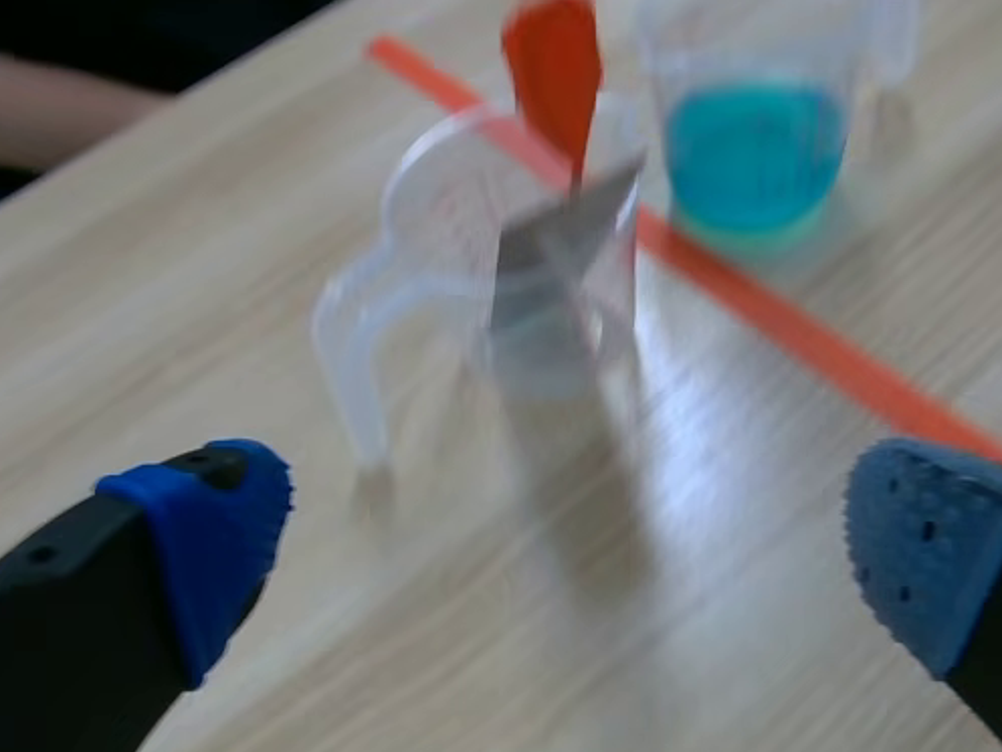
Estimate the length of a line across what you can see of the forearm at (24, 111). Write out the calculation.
Actual size ≈ 8.6 cm
Opposite edges: (12, 167), (35, 62)
Apparent size = sqrt((35 - 12)^2 + (167 - 62)^2) = 107 px
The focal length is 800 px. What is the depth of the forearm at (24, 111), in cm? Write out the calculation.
Distance from the camera = focal length * actual size / apparent size = 800 * 8.6 / 107 = 64.3 cm
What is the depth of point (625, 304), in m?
0.319
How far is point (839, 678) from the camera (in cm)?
25.6
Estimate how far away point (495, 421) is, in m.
0.337
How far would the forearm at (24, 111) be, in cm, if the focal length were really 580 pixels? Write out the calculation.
Distance from the camera = focal length * actual size / apparent size = 580 * 8.6 / 107 = 46.6 cm
